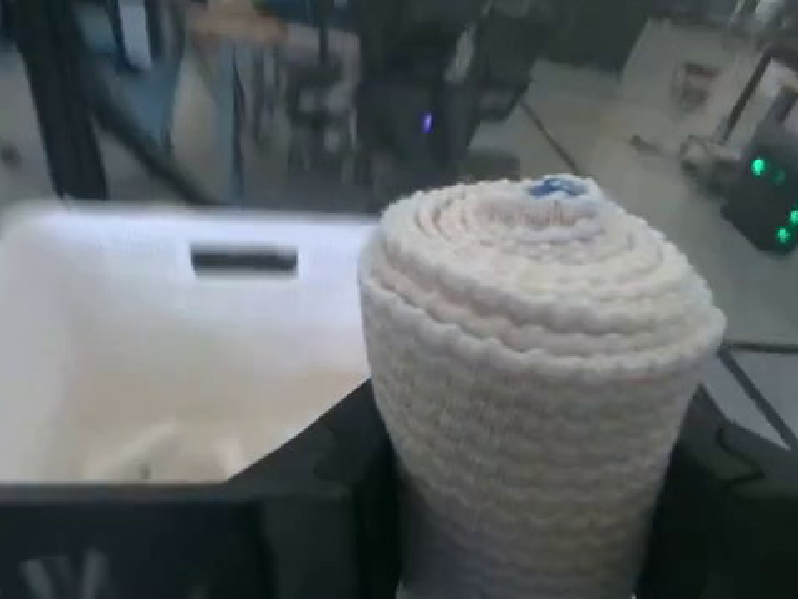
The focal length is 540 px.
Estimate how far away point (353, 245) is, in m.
0.46
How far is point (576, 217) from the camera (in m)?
0.07
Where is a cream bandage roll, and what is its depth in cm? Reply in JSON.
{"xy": [546, 321], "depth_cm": 5.9}
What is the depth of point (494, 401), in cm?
6.0
